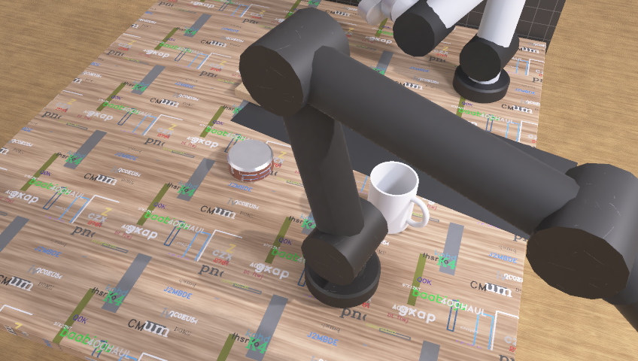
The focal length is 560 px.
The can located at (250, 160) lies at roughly 1021 mm from the camera.
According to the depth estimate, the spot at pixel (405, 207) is 916 mm from the camera.
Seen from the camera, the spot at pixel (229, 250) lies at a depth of 926 mm.
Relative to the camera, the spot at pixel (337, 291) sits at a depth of 837 mm.
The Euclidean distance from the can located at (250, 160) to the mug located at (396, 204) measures 284 mm.
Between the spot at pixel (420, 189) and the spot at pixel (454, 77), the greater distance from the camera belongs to the spot at pixel (454, 77).
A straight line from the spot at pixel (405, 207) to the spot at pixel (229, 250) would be 297 mm long.
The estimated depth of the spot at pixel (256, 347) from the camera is 811 mm.
